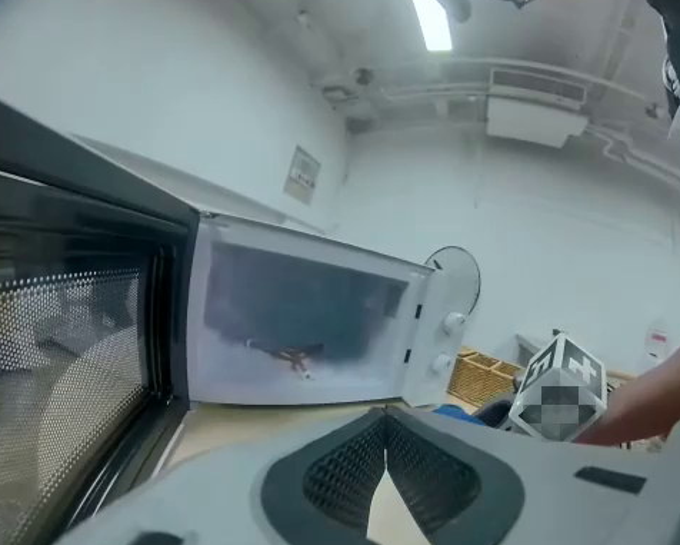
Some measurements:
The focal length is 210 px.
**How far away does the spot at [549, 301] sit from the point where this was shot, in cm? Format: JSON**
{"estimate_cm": 154.0}

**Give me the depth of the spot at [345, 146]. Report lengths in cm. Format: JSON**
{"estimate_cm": 289.6}

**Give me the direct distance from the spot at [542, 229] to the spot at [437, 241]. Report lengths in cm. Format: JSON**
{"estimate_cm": 114.1}

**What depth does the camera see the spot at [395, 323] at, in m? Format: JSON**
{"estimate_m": 0.339}

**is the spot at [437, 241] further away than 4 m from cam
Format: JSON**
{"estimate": false}

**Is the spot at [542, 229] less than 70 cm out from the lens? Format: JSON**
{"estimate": false}

